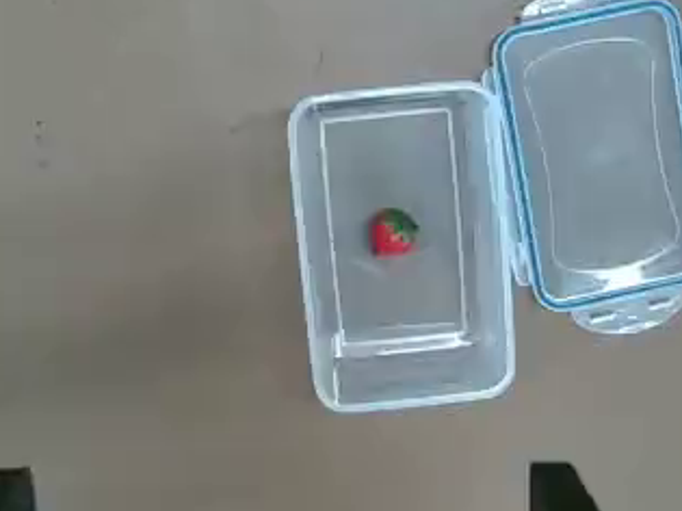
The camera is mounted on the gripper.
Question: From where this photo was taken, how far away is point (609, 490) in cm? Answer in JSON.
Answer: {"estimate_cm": 63.3}

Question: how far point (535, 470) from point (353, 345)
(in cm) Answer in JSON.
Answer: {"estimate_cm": 46.6}

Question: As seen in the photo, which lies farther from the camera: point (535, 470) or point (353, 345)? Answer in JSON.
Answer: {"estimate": "point (353, 345)"}

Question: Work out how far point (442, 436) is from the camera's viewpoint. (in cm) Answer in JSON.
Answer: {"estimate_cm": 61.9}

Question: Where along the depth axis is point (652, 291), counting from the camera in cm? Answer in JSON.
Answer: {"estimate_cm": 58.9}

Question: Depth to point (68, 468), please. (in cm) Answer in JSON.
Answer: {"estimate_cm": 61.7}

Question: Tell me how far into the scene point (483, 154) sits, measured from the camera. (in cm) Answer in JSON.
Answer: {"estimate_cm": 56.3}

